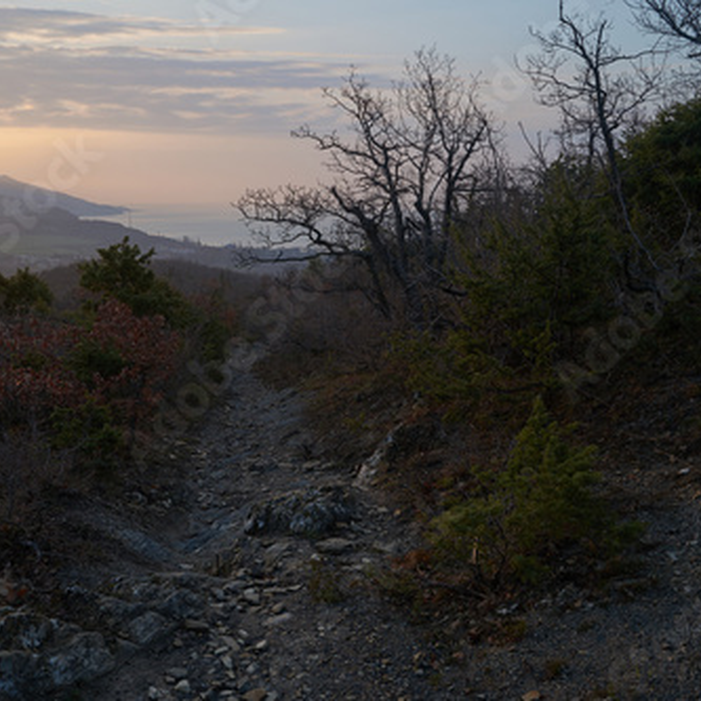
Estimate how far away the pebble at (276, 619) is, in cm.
635.4
